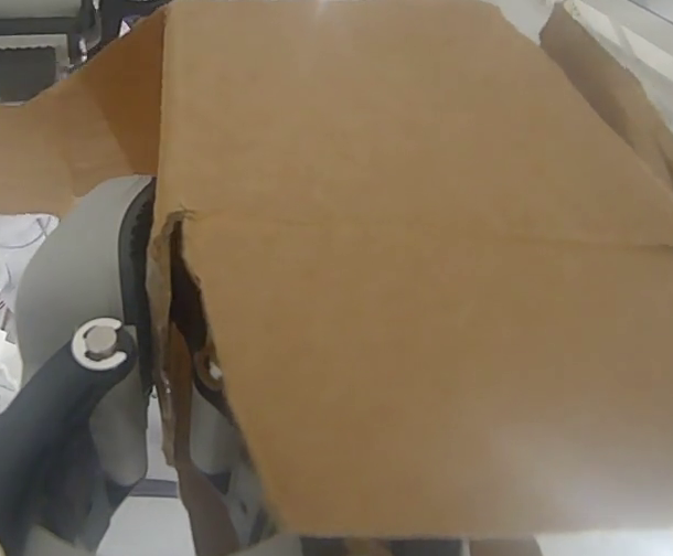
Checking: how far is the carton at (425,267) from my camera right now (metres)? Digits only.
0.09
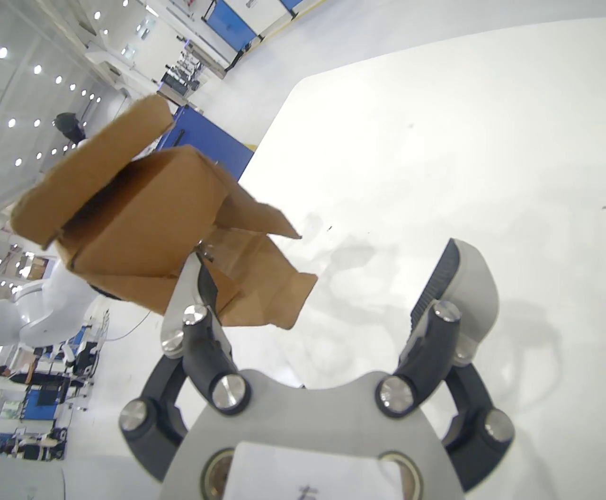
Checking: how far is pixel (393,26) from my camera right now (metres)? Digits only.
1.69
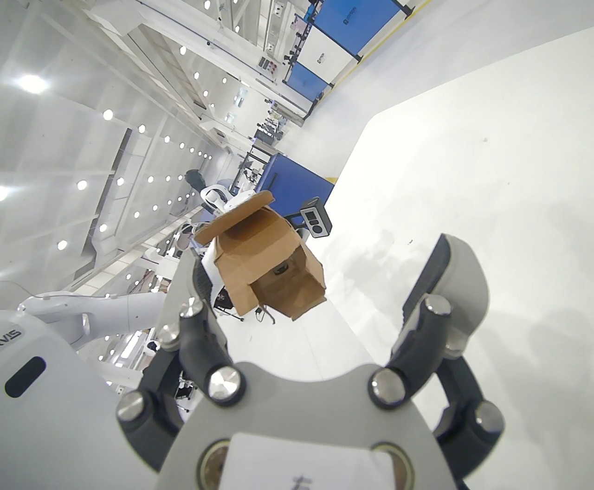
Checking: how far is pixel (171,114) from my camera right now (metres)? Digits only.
5.69
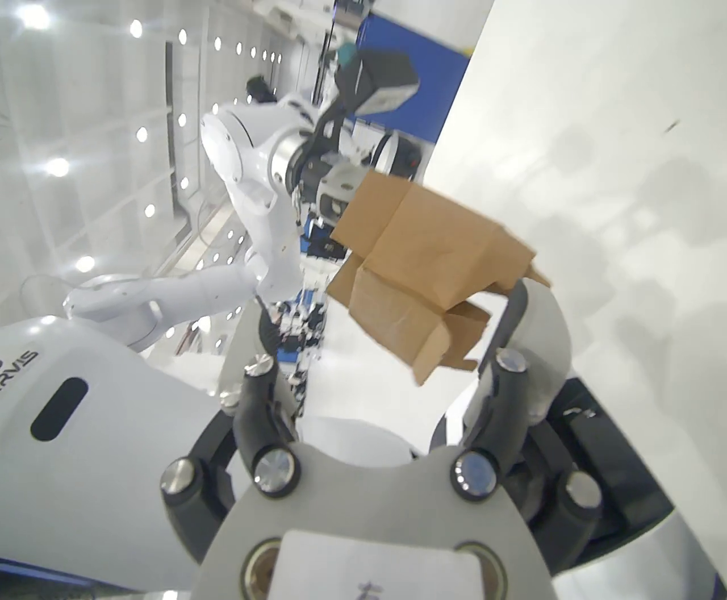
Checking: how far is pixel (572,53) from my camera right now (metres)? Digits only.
0.31
